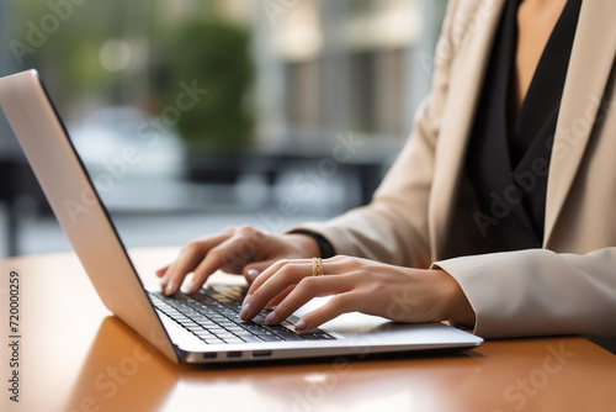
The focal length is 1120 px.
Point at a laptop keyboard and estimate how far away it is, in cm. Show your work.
Location: (223, 317)
Edges: (152, 300), (334, 337)
Size in the image = sqrt((334 - 152)^2 + (337 - 300)^2) = 186 px
Actual size ≈ 15.0 cm
Distance = focal length * actual size / size in the image = 1120 * 15.0 / 186 = 90.3 cm
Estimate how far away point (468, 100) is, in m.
1.25
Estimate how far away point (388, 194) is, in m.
1.33
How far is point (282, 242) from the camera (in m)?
1.12
